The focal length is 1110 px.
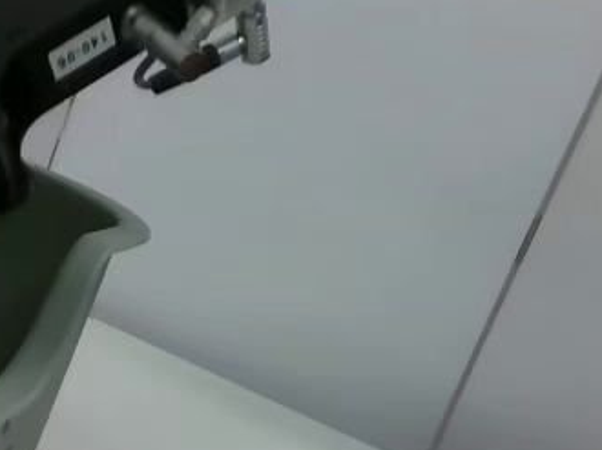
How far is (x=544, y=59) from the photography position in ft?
2.855

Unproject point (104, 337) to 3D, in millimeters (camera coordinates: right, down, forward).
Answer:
(-154, 88, 860)

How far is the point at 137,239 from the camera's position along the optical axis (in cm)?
30.3

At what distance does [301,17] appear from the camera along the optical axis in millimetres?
897

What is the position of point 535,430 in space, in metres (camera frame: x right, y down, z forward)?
(0.185, 0.164, 0.888)

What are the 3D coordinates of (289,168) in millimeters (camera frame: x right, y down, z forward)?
(-10, -46, 907)

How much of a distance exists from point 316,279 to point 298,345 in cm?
5.7

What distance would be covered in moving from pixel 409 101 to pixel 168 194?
0.210m

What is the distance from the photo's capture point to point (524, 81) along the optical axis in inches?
34.38

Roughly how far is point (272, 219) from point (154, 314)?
5.16 inches

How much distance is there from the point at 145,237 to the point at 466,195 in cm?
60.2

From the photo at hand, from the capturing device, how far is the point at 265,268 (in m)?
0.916

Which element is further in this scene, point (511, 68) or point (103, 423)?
point (511, 68)

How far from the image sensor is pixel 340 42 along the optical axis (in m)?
0.893

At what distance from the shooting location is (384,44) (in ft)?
2.914

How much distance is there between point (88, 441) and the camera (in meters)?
0.648

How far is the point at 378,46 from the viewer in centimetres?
88.9

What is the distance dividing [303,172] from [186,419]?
246 mm

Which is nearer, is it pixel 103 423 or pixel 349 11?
pixel 103 423

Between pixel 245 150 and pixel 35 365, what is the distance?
654 millimetres
